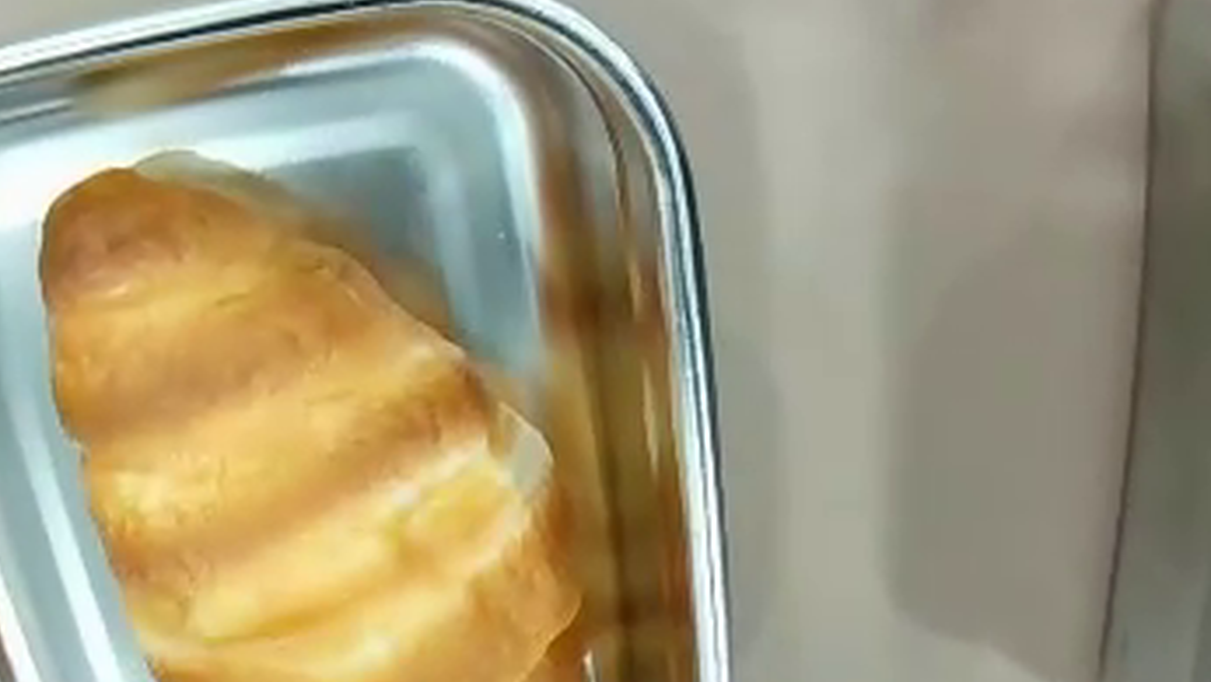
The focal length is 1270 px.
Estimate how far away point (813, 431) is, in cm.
21.5
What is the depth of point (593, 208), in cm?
18.7
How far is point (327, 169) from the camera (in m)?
0.19
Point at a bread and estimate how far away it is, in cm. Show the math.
Position in the image: (330, 519)
Edge pixels: (127, 605), (552, 463)
Size in the image = sqrt((552 - 127)**2 + (605 - 463)**2) = 448 px
Physical size ~ 6.4 cm
Depth = focal length * physical size / size in the image = 1270 * 6.4 / 448 = 18.1 cm
